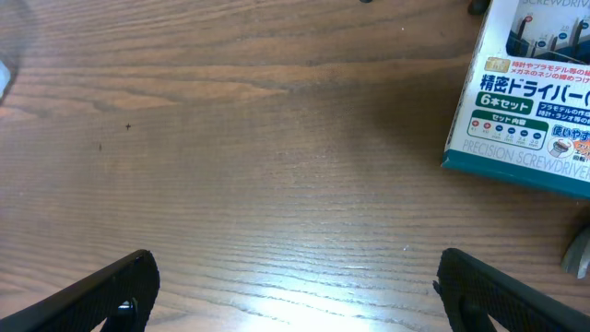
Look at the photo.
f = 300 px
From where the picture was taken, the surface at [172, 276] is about 254 millimeters away.
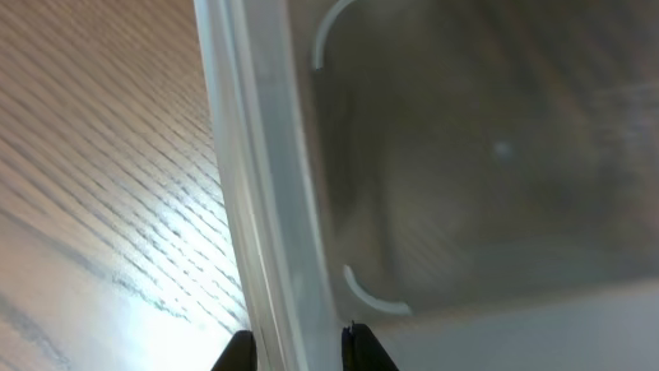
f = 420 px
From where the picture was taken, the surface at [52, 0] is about 162 millimeters away.
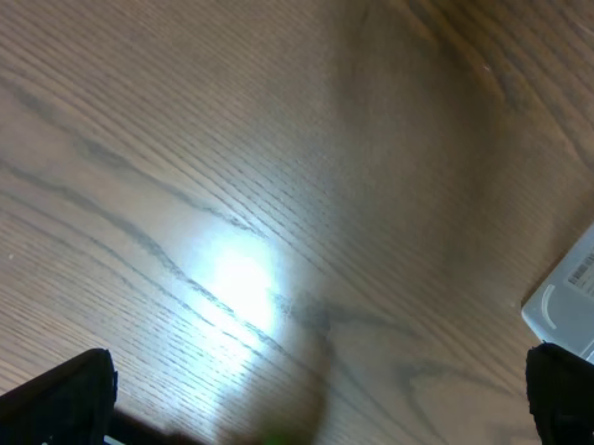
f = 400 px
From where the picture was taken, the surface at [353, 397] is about 339 millimeters away.
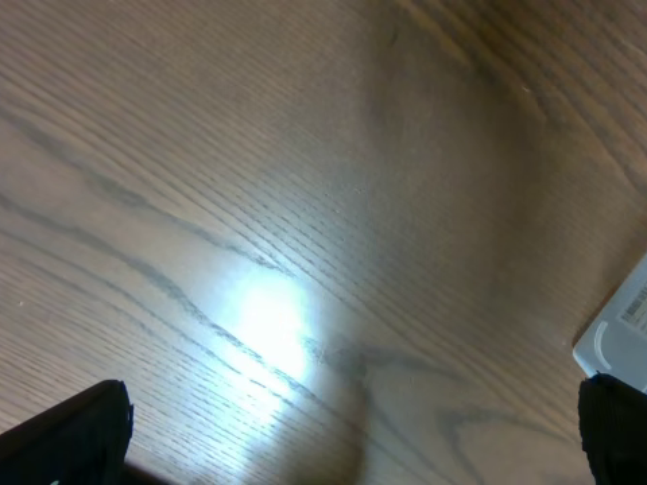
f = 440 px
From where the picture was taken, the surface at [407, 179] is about 293 millimeters away.
